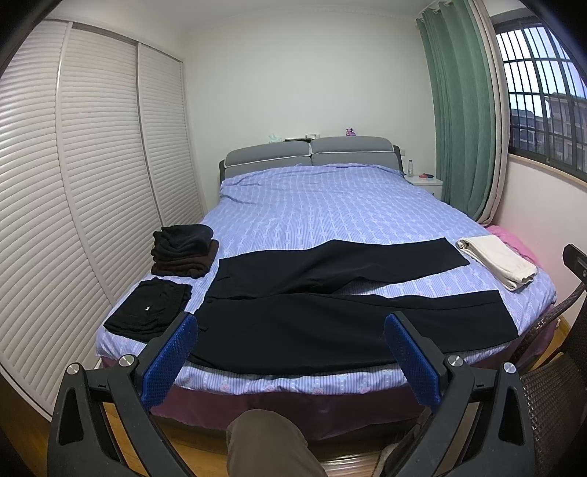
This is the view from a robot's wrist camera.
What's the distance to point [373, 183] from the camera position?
Approx. 1.66 metres

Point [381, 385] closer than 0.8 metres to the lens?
Yes

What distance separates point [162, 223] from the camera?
Approx. 1.82 metres

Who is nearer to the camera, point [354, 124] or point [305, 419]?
Point [305, 419]

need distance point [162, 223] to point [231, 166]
Approx. 0.91 metres

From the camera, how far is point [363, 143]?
Approx. 2.08 metres

